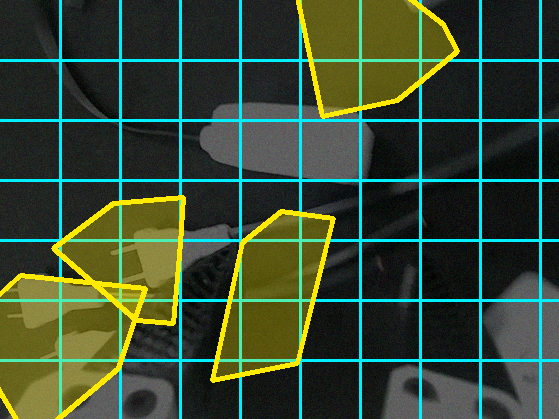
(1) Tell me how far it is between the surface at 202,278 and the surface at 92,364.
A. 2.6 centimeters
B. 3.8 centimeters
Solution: B
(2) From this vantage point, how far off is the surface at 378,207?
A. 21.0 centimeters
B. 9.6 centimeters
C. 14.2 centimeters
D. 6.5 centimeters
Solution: C
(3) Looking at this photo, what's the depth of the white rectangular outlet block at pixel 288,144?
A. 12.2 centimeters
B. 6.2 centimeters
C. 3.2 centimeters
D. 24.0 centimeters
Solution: A
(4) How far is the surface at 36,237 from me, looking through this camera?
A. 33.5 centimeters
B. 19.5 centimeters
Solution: B
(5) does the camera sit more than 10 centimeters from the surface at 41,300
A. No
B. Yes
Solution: B
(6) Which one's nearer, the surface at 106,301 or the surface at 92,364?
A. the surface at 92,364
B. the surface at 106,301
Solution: A
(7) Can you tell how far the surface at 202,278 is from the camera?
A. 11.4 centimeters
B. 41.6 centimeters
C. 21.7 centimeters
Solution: A
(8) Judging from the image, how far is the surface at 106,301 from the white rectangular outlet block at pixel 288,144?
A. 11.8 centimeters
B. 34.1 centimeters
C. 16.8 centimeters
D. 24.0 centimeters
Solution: A
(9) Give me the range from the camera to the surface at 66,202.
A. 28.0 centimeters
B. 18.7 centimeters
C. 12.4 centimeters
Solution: B
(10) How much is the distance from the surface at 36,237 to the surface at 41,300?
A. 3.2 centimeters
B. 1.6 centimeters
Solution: A
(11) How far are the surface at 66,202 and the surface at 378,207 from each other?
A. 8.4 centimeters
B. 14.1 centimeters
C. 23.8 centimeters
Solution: B
